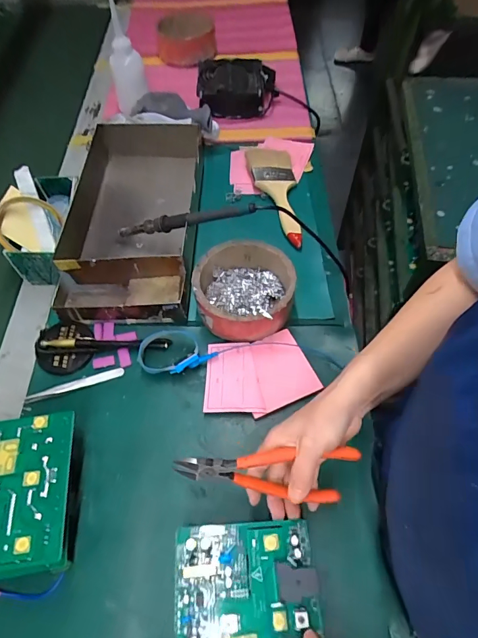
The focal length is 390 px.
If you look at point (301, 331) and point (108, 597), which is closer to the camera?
point (108, 597)

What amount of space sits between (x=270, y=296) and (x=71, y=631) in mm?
392

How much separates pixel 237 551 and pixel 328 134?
188.7 centimetres

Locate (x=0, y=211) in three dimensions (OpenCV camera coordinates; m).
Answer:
(-0.296, -0.134, 0.488)

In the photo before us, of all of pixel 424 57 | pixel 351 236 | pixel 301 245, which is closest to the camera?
pixel 301 245

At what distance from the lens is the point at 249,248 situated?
50.7 centimetres

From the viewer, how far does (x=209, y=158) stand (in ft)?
2.123

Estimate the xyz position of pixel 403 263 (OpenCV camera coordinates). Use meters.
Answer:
(0.324, -0.108, 0.776)

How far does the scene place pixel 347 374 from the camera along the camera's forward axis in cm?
33.8

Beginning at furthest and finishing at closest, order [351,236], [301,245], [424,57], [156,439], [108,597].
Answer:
1. [424,57]
2. [351,236]
3. [301,245]
4. [156,439]
5. [108,597]

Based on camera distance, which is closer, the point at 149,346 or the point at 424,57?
the point at 149,346

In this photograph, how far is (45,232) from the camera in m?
0.521

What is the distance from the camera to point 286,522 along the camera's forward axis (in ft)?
1.142

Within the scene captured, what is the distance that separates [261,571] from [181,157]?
58.3 centimetres

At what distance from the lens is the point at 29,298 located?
526mm

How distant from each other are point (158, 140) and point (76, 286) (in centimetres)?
27.9

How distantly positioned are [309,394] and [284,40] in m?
0.839

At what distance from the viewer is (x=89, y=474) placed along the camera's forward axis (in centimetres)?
41.3

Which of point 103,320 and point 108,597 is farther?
point 103,320

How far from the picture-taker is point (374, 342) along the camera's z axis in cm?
35.4

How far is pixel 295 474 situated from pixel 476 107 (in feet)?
2.972

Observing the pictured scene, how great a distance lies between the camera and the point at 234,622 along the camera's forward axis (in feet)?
0.994

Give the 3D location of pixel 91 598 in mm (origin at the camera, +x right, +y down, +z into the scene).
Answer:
(-133, 252, 355)
